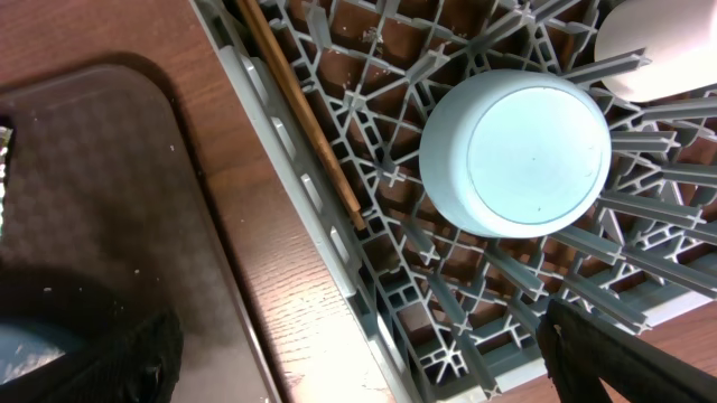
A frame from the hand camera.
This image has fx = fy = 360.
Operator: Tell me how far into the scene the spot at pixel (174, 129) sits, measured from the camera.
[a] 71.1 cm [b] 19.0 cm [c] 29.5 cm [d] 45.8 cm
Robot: c
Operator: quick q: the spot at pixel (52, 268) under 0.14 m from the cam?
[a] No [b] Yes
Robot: a
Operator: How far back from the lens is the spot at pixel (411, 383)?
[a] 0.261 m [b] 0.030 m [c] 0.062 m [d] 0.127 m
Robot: a
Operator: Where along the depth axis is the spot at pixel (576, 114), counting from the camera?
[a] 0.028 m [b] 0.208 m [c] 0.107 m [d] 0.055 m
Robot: b
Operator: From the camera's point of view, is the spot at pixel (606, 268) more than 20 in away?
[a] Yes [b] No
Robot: b
